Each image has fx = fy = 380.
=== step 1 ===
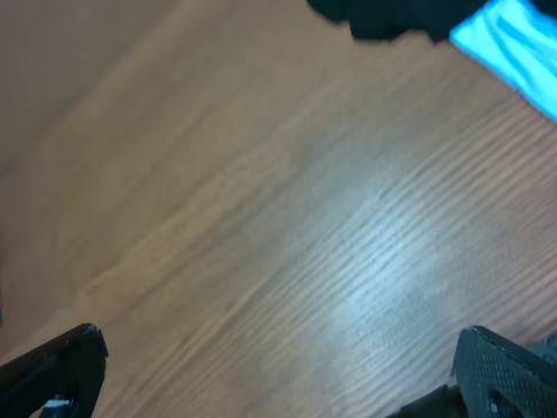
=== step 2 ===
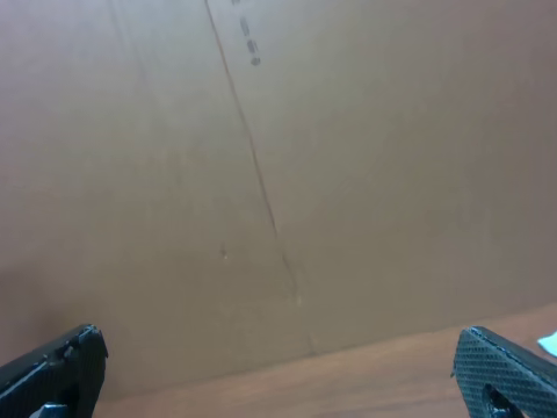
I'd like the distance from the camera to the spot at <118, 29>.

0.612 meters

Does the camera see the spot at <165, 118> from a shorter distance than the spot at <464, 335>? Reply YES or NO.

NO

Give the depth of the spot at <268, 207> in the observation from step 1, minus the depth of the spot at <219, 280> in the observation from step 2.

-0.185 meters

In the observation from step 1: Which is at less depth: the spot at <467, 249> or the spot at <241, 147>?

the spot at <467, 249>

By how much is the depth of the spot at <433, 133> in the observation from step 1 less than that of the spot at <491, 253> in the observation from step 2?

0.183 meters

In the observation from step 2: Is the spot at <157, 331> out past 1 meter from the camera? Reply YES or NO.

NO

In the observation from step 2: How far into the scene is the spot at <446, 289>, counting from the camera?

0.622 meters

